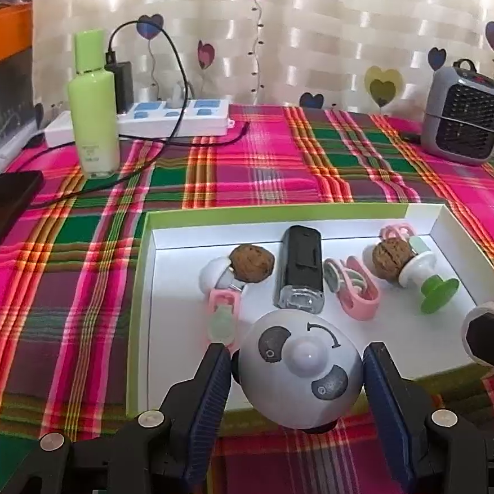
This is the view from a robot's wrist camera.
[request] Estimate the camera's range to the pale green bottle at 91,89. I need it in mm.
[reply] It's 250 mm away.
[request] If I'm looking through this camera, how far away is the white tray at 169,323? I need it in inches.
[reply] The depth is 8.0 in.
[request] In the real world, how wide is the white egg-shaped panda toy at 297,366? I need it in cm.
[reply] Around 4.4 cm across.
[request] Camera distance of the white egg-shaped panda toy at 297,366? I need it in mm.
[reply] 108 mm.
